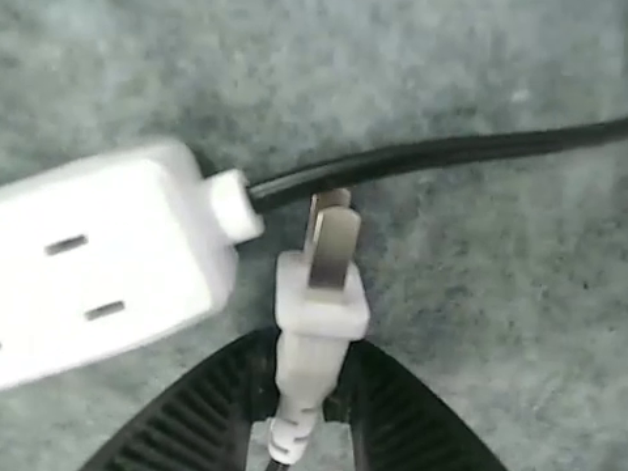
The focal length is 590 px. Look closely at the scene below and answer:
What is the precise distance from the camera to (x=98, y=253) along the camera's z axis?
0.090 meters

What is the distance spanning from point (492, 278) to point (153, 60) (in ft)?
0.226

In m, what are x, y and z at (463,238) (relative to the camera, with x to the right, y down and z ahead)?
(0.027, 0.001, 0.104)

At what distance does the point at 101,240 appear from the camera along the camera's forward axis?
0.090 meters

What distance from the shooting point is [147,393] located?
122 millimetres

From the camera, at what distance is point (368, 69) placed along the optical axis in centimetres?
9.4

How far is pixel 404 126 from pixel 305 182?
0.062 ft

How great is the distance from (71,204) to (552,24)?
7.7 cm

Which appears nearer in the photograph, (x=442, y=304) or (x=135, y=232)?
(x=135, y=232)

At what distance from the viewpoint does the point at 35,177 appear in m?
0.100

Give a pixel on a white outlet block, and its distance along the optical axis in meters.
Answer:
(71, 264), 0.091 meters

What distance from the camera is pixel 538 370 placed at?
0.376 ft

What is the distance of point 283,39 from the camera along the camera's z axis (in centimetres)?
9.3

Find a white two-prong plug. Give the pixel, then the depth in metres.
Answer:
(317, 309), 0.095 metres

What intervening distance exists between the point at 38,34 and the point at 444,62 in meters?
0.063

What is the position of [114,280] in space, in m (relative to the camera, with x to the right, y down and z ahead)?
(-0.030, 0.007, 0.092)

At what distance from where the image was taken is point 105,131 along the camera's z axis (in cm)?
10.0
